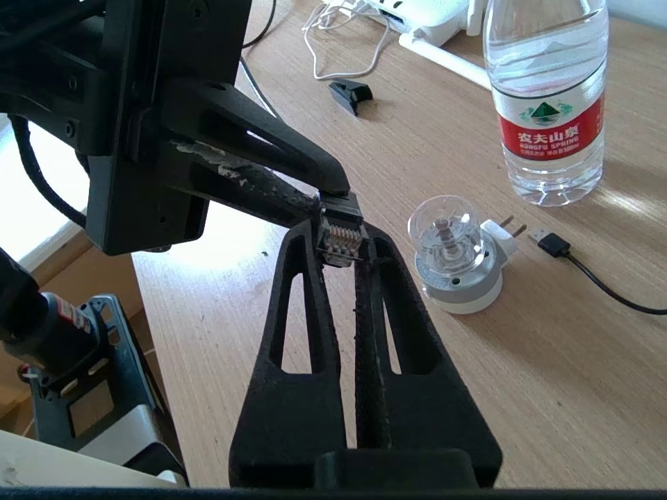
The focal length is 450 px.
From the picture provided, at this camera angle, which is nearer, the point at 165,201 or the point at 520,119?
the point at 165,201

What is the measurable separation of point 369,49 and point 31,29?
46.2cm

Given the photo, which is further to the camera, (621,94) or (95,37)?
(621,94)

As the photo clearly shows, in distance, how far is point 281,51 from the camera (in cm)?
66.5

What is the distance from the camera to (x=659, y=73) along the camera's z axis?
1.294 feet

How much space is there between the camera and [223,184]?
15.6 centimetres

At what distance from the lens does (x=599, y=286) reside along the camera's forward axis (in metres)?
0.324

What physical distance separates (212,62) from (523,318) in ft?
0.891

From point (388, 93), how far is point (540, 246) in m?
0.248

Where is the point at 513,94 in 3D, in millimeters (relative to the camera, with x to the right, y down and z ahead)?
(114, -100, 297)

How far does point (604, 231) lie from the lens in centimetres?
34.2

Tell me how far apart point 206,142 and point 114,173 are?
0.154 ft

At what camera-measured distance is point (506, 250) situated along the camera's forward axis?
1.112 ft

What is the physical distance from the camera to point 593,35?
26.7 centimetres

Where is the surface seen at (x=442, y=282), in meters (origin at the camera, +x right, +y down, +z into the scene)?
(0.078, 0.023, 0.333)

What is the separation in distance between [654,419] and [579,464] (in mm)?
50

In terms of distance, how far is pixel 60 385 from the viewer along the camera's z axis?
55.7 centimetres

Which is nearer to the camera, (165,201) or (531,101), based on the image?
(165,201)

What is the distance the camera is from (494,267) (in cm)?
33.0

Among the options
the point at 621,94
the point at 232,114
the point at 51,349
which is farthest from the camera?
the point at 51,349

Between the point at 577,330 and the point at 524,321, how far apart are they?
33mm

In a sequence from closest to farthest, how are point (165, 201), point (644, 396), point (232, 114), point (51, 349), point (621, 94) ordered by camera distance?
point (232, 114) < point (165, 201) < point (644, 396) < point (621, 94) < point (51, 349)

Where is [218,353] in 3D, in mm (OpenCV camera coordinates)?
(-110, 97, 416)
